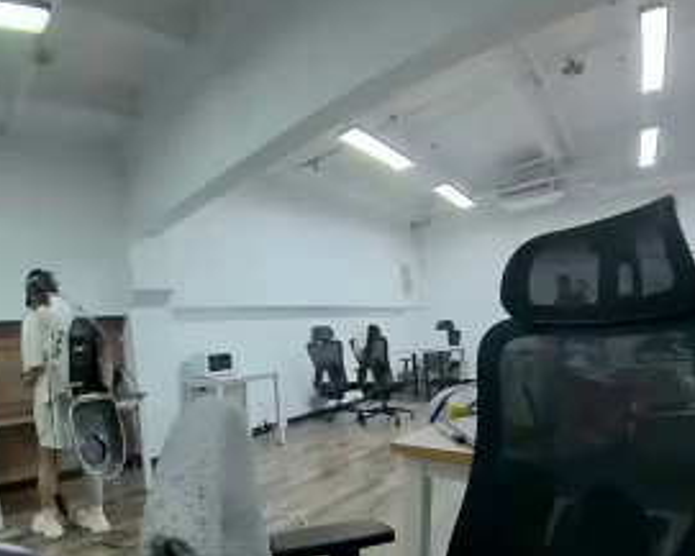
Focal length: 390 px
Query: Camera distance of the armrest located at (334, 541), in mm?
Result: Roughly 619 mm.
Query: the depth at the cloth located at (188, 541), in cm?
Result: Roughly 6.5 cm.
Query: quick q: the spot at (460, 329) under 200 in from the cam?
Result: No.
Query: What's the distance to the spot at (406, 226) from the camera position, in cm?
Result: Roughly 750.1 cm.
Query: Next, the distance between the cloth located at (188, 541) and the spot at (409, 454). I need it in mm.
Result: Roughly 874 mm.
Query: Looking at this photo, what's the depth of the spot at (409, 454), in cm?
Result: Roughly 85.2 cm.
